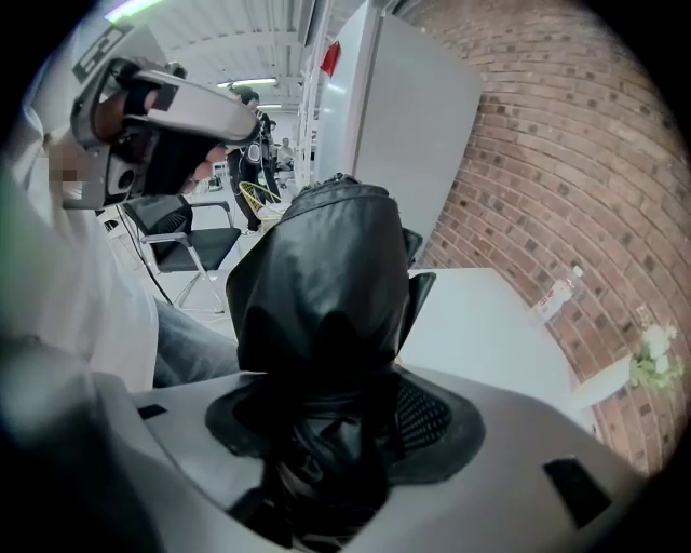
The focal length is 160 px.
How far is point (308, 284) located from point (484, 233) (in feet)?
2.62

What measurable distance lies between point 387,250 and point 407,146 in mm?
612

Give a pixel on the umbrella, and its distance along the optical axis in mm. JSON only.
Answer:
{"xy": [320, 275], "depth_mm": 71}

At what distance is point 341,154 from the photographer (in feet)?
1.37

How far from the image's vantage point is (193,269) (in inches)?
28.14

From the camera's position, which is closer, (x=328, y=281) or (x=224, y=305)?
(x=328, y=281)

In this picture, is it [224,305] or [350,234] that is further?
[224,305]

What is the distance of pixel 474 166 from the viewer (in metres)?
0.52

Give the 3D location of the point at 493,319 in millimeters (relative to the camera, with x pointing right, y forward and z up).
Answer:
(388, 331, -98)

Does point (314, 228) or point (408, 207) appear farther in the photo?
point (408, 207)

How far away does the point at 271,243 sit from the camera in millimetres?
76

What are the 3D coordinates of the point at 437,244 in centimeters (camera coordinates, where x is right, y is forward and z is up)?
(50.9, 81.0, 20.2)

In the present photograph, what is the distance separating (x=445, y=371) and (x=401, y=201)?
60.0 centimetres

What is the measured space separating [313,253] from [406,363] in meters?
0.24

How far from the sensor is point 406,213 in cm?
64.4

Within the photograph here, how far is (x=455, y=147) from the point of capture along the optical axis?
47.3 cm

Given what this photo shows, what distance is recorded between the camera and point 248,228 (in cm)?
162.3

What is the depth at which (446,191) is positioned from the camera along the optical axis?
2.032 feet
